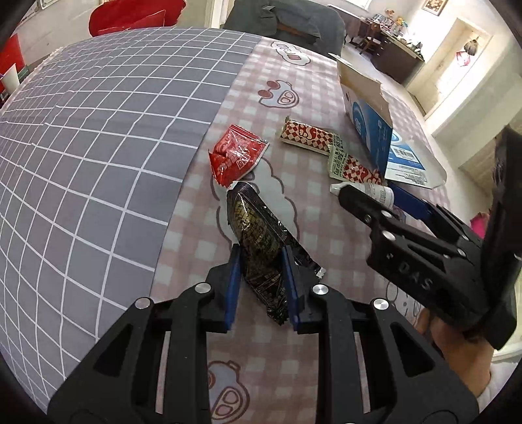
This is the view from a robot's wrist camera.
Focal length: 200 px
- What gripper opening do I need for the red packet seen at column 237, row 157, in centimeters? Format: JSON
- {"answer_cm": 3.5}
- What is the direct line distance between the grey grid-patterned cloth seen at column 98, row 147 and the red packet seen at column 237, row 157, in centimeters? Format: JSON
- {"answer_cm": 13.6}
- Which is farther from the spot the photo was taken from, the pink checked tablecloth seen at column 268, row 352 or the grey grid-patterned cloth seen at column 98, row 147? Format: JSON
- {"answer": "grey grid-patterned cloth"}
